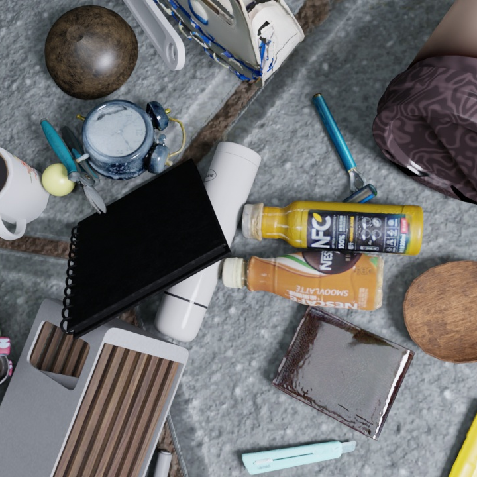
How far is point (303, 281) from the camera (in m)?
0.617
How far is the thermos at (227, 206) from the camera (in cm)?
67.9
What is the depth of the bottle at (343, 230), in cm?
65.3
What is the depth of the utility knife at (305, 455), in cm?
63.5
